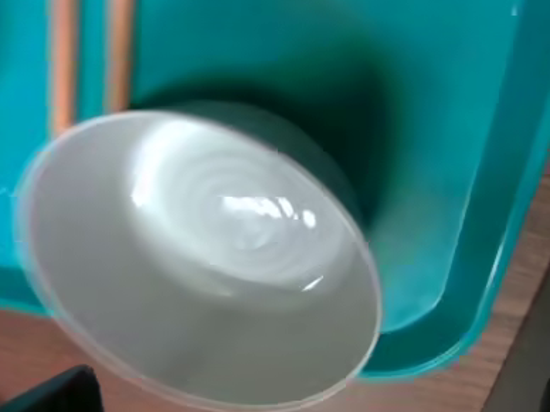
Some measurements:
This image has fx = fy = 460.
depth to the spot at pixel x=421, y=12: 5in
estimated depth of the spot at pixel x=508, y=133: 6in
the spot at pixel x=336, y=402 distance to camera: 9in
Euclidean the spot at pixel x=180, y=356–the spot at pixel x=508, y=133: 6in
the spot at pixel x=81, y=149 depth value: 6in
